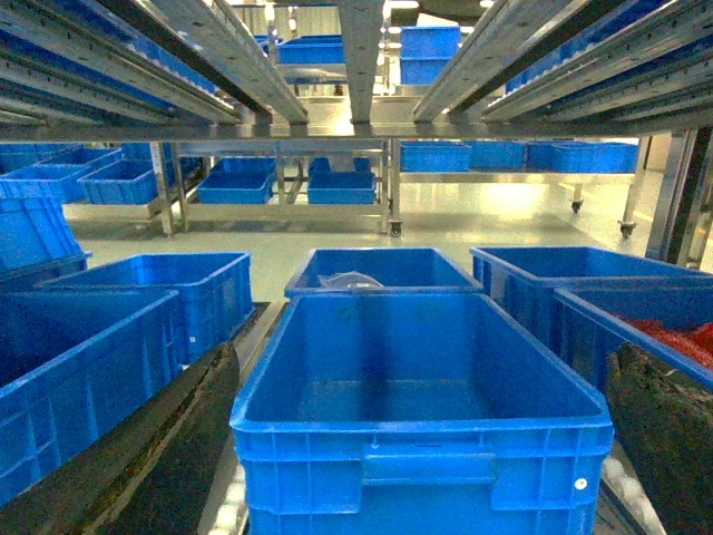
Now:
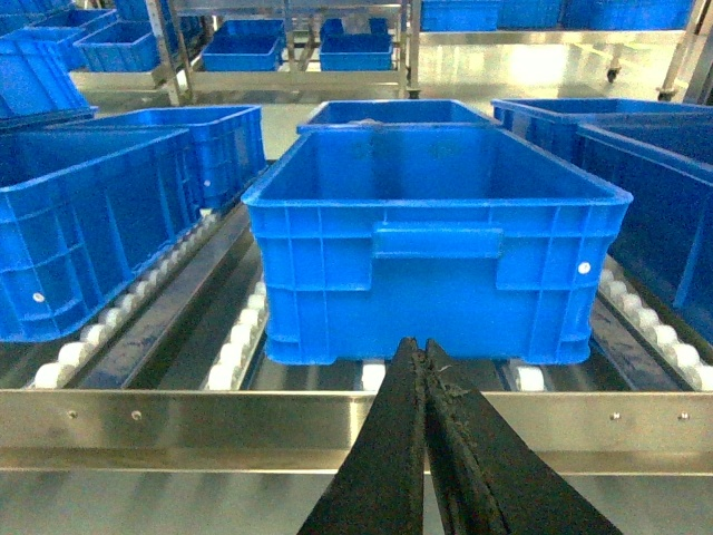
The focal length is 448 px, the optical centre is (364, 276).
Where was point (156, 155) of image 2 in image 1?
[143, 324]
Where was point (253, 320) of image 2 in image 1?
[231, 521]
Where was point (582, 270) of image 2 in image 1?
[578, 486]
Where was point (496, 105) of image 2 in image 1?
[474, 254]
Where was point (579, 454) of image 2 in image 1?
out of view
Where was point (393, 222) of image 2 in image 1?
[383, 444]
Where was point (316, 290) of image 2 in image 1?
[302, 513]
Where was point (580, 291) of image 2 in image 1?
[579, 508]
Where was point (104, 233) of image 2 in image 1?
[79, 420]
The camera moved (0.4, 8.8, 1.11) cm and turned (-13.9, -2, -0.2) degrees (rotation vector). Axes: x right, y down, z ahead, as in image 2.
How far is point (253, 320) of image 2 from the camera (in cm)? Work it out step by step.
In image 1: (231, 521)
Lens distortion: small
With the camera's turn undone = (231, 521) rotated by (13.9, 2, 0.2) degrees = (259, 392)
Disparity in y = 392 − 320 = 72 px
Pixels from centre = 392 − 276 = 116 px
Depth = (focal length × move down − pixels from centre × move ahead) / disparity = (448 × 8.8 − 116 × 1.11) / 72 = (3942.4 − 128.76) / 72 = 3813.64 / 72 = 53.0 cm
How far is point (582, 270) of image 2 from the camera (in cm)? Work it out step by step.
In image 1: (578, 486)
Lens distortion: small
With the camera's turn undone = (578, 486) rotated by (13.9, 2, 0.2) degrees = (579, 368)
Disparity in y = 368 − 270 = 98 px
Pixels from centre = 368 − 276 = 92 px
Depth = (focal length × move down − pixels from centre × move ahead) / disparity = (448 × 8.8 − 92 × 1.11) / 98 = (3942.4 − 102.12) / 98 = 3840.28 / 98 = 39.2 cm
